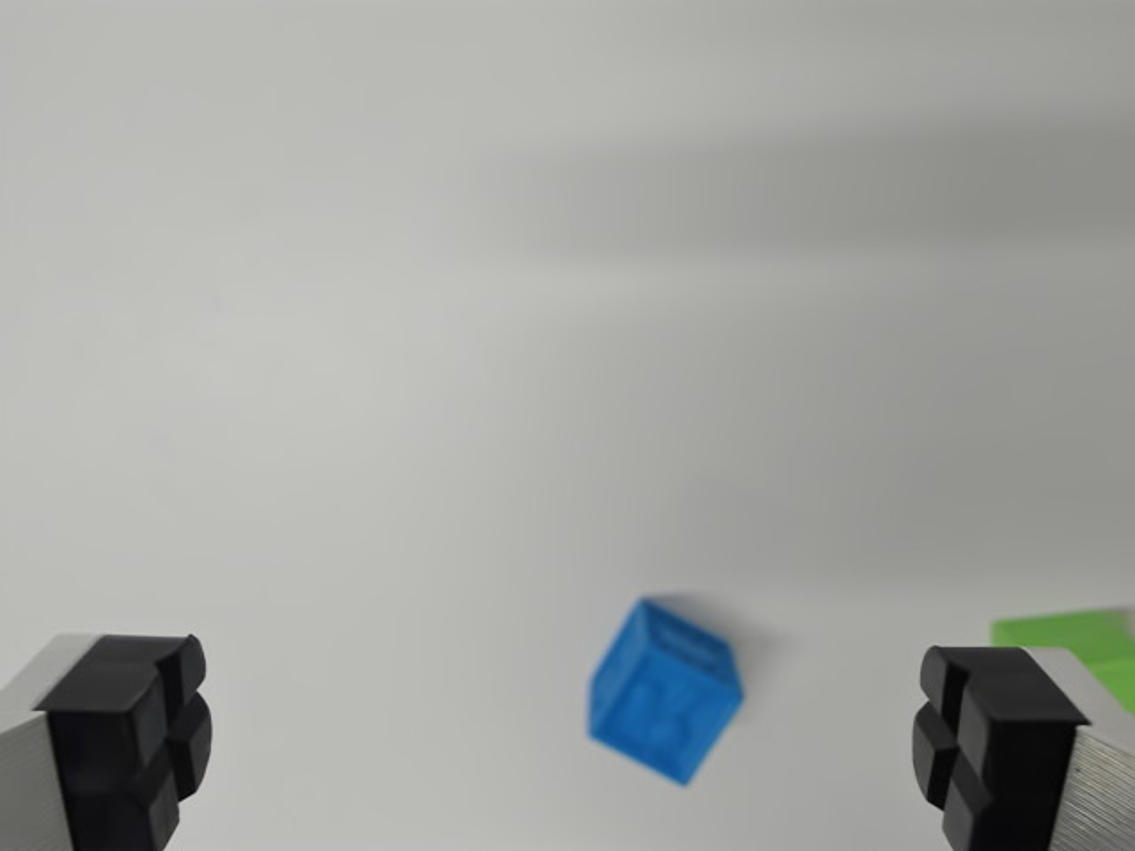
Query: Quick check: width of the slightly blurred blue cube near <664, 690> (centimetres)?
Result: About 6.9 cm.
Query: Distance of the slightly blurred blue cube near <664, 690> from the lens (centimetres)?
Result: About 41.7 cm.
